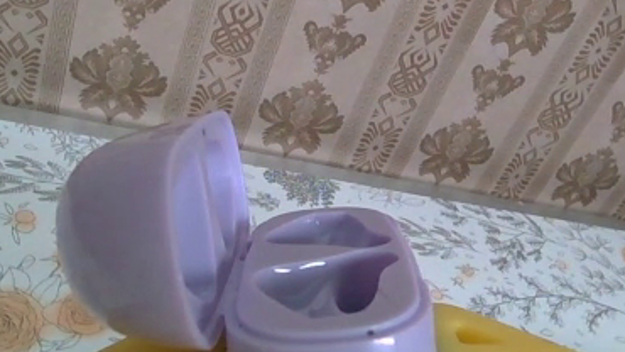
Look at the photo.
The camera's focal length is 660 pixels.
**Question:** distance the lilac charging case @ (316, 298) and the lid @ (152, 212)
Use meters. Format: JSON
**Answer:** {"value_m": 0.021}

**Question:** Determine the physical width of the lid @ (152, 212). Use meters. Format: JSON
**Answer:** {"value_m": 0.023}

